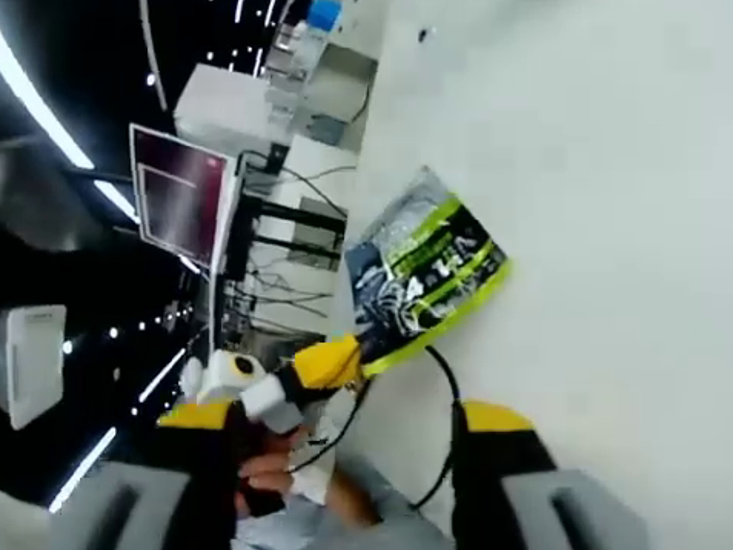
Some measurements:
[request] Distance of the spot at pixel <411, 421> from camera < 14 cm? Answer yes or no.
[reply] no
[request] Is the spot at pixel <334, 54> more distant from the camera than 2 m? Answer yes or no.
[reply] yes
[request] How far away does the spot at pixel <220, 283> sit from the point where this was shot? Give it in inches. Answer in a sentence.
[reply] From the lens, the spot at pixel <220, 283> is about 15.5 in away.
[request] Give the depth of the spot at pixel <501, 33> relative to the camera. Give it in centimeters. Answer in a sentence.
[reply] The spot at pixel <501, 33> has a depth from the camera of 19.2 cm.
